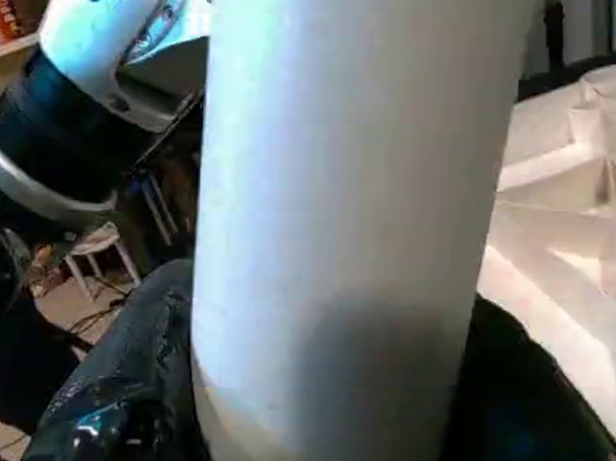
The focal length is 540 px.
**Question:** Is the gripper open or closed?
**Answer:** The gripper is open, with its dark fingers apart on either side of the white cylinder.

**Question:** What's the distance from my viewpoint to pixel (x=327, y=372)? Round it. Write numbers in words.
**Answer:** three inches

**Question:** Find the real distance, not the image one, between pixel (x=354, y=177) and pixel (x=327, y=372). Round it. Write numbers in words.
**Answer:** one inch

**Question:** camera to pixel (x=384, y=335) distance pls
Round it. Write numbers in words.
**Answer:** three inches

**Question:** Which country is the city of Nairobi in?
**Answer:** Nairobi is in Kenya.

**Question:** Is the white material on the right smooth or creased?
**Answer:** Creased

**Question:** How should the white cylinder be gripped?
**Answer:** Firmly around its sides

